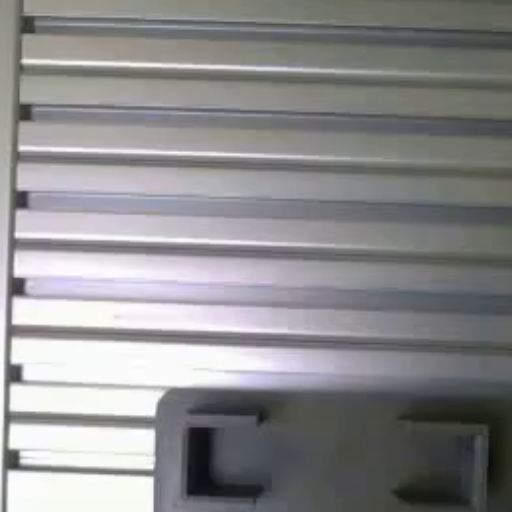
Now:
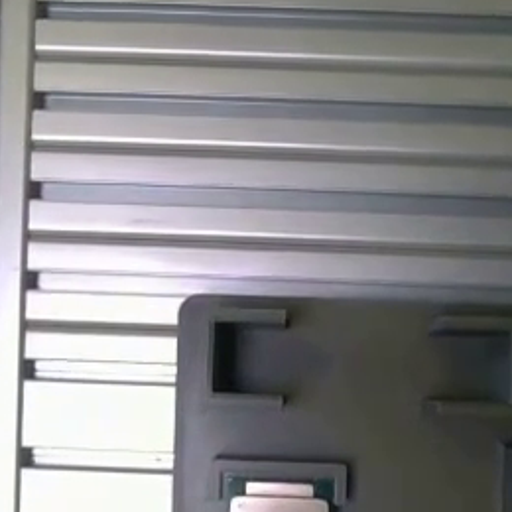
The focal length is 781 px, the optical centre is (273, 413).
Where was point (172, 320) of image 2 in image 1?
[151, 412]
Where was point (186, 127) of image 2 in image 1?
[164, 225]
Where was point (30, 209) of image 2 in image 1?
[13, 305]
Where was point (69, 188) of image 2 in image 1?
[53, 284]
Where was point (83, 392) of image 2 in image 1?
[66, 481]
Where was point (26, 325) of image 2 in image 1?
[10, 417]
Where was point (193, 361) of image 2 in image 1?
[170, 457]
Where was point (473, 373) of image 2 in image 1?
[442, 466]
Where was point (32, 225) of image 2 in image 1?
[15, 320]
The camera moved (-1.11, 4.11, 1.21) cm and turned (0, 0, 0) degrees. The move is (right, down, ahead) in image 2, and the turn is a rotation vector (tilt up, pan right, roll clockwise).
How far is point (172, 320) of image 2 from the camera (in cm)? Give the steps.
In image 1: (151, 412)
Lens distortion: small
Corrected for the turn = (151, 412) rotated by (0, 0, 0) degrees = (151, 412)
Disparity in y = 412 - 320 = 92 px
Pixels from centre = 412 - 413 = -1 px
Depth = (focal length * move down - pixels from centre * move ahead) / disparity = (781 * 4.11 - (-1) * 1.21) / 92 = (3209.91 - (-1.21)) / 92 = 3211.12 / 92 = 34.9 cm
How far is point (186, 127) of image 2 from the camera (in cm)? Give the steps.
In image 1: (164, 225)
Lens distortion: small
Corrected for the turn = (164, 225) rotated by (0, 0, 0) degrees = (164, 225)
Disparity in y = 225 - 127 = 98 px
Pixels from centre = 225 - 413 = -188 px
Depth = (focal length * move down - pixels from centre * move ahead) / disparity = (781 * 4.11 - (-188) * 1.21) / 98 = (3209.91 - (-227.48)) / 98 = 3437.39 / 98 = 35.1 cm
